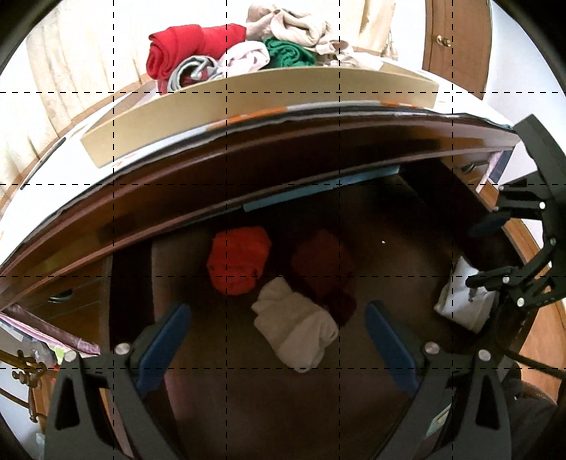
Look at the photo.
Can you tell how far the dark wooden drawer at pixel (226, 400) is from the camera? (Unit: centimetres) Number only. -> 15.3
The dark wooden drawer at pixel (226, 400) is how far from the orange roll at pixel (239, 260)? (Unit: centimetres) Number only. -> 13.5
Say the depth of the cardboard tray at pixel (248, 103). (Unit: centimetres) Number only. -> 11.5
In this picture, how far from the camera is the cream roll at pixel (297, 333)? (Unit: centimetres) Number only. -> 15.9
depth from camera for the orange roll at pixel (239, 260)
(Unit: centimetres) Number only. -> 20.4
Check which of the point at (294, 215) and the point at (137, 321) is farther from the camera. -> point at (294, 215)
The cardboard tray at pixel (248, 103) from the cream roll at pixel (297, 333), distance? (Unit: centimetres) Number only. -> 16.8
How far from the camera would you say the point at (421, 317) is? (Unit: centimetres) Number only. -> 18.2
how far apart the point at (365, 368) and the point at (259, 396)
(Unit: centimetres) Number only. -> 10.0
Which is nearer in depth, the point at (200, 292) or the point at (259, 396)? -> point at (259, 396)
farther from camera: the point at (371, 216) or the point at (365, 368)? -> point at (371, 216)
